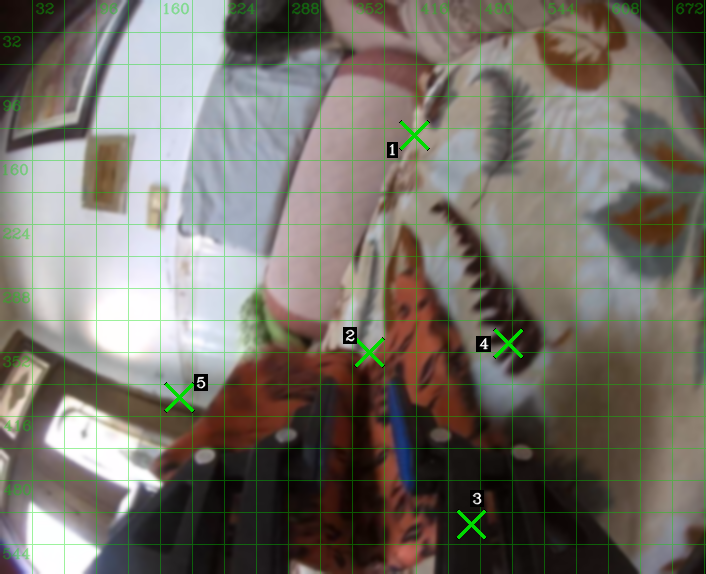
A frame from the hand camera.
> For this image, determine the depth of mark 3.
42 millimetres
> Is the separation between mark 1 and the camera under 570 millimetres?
Yes
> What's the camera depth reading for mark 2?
412 millimetres
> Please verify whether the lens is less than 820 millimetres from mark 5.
No
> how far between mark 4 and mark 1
430 millimetres
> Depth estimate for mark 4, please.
176 millimetres
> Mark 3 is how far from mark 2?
371 millimetres
